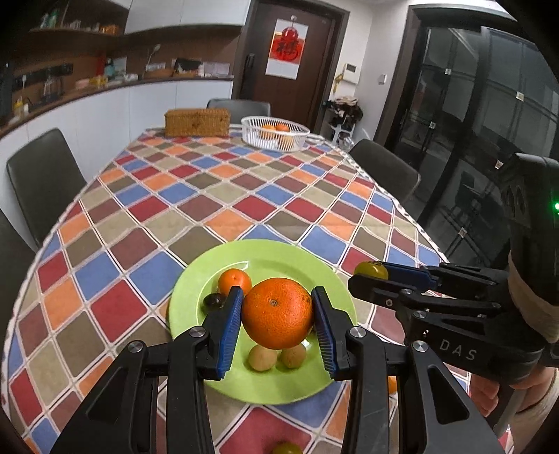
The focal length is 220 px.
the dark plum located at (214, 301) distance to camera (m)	0.213
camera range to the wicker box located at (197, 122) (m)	0.674
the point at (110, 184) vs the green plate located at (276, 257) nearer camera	green plate located at (276, 257)
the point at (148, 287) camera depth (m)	0.237
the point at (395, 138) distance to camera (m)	1.524
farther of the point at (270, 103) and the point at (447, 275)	point at (270, 103)
